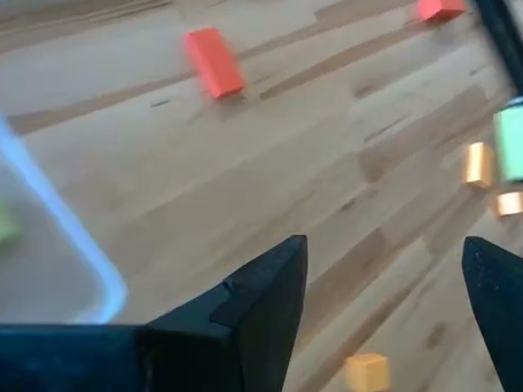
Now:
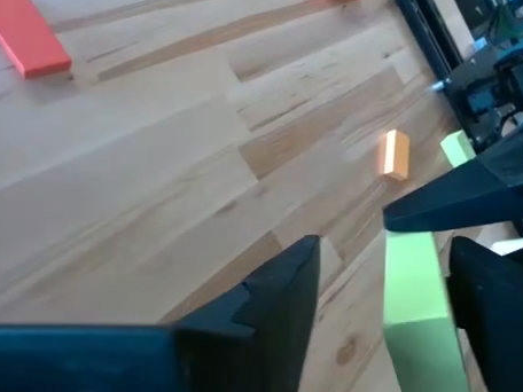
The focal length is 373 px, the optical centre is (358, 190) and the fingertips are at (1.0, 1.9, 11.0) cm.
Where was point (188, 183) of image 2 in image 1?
[319, 184]
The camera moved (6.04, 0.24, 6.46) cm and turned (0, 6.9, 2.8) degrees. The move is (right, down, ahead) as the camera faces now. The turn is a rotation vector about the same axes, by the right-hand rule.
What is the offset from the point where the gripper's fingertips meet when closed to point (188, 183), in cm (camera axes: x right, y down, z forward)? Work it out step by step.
Same point in image 1: (319, 184)
Lens distortion: small
Without the rotation = (319, 184) rotated by (0, -6.9, -2.8) degrees = (273, 187)
Parallax in x = 273 - 188 = 85 px
Pixels from centre = 273 - 358 = -85 px
Depth = (focal length × move right - pixels from centre × move ahead) / parallax = (373 × 6.04 - (-85) × 6.46) / 85 = (2252.92 - (-549.1)) / 85 = 2802.02 / 85 = 33.0 cm
Right of the camera = (x - centre x) × depth / focal length = (188 - 358) × 33.0 / 373 = -15.0 cm
Down from the camera = (y - centre y) × depth / focal length = (183 - 190) × 33.0 / 373 = -0.6 cm
Offset = (right, down, depth) - fingertips = (-15.0, -0.6, 33.0) - (1.0, 1.9, 11.0) = (-16.0, -2.5, 22.0) cm
Between the fingers? no
